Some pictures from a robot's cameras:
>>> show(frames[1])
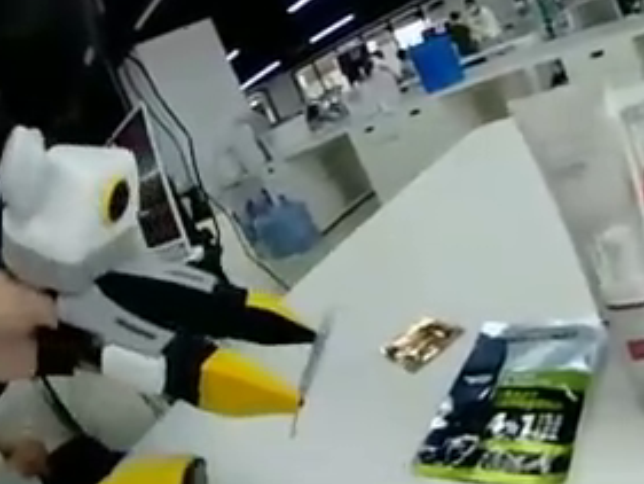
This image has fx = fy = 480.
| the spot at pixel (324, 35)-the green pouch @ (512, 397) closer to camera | The green pouch @ (512, 397). |
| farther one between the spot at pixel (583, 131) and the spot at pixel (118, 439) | The spot at pixel (118, 439). |
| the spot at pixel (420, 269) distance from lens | 0.59 m. |
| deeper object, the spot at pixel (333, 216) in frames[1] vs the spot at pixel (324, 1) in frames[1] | The spot at pixel (324, 1) in frames[1]. |
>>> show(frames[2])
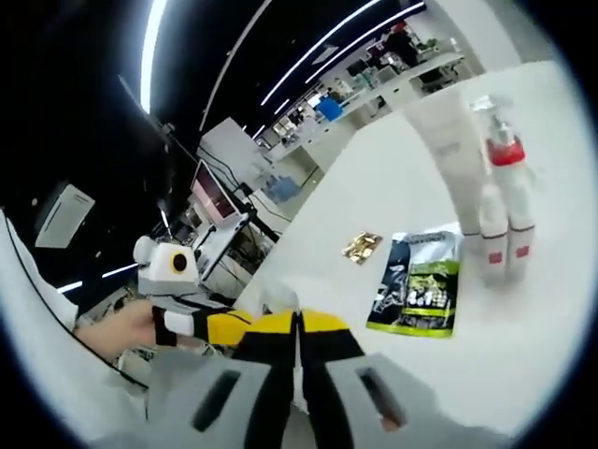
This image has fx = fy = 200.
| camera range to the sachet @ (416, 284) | 0.20 m. |
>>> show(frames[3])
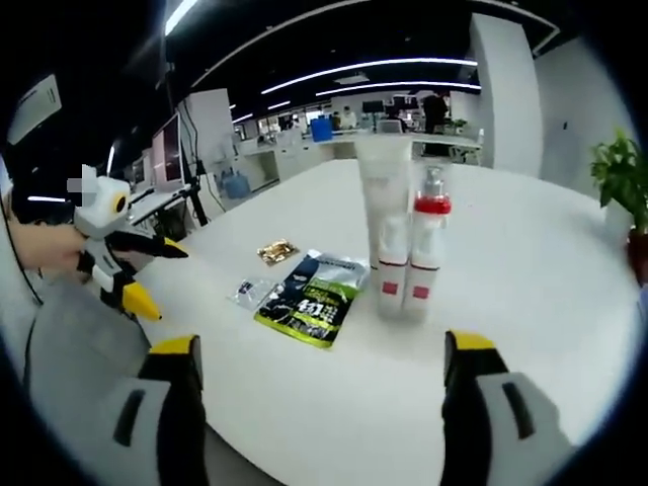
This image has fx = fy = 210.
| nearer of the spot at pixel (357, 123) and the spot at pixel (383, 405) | The spot at pixel (383, 405). |
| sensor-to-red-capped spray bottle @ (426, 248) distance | 0.16 m. |
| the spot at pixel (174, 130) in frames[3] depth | 0.48 m. |
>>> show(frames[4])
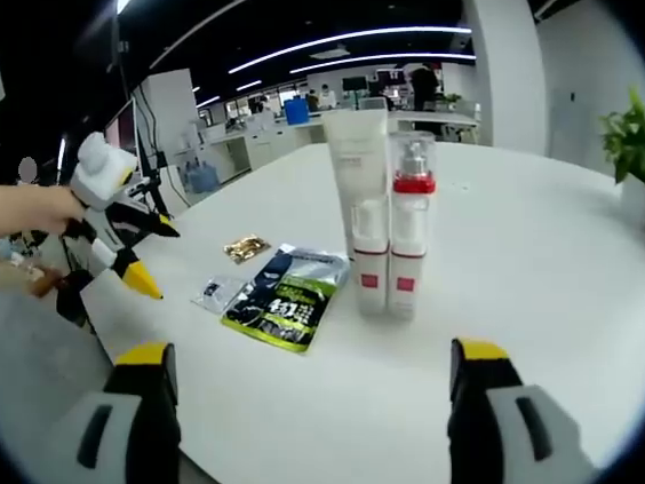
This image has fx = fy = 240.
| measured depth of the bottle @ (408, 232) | 0.17 m. |
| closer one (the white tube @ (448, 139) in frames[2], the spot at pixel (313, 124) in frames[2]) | The white tube @ (448, 139) in frames[2]. |
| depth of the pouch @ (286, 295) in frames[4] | 0.27 m. |
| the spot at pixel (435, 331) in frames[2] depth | 0.14 m. |
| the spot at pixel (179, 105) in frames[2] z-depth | 2.53 m. |
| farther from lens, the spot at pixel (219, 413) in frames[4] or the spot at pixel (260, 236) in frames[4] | The spot at pixel (260, 236) in frames[4]. |
